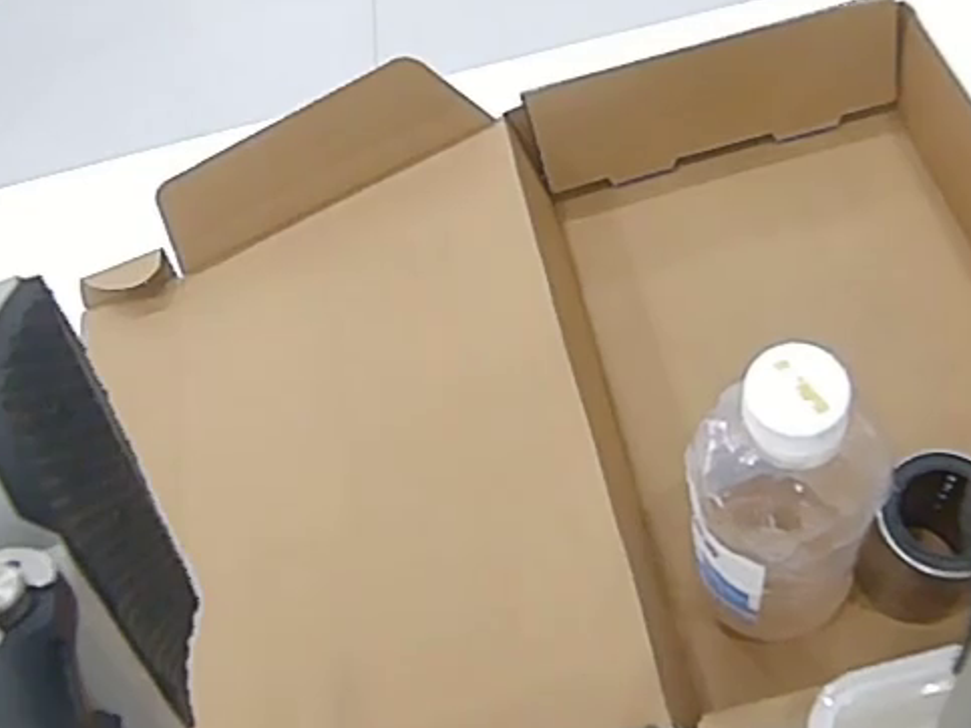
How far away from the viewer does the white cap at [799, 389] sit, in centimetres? 27.2 centimetres.
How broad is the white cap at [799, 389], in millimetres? 30 millimetres.
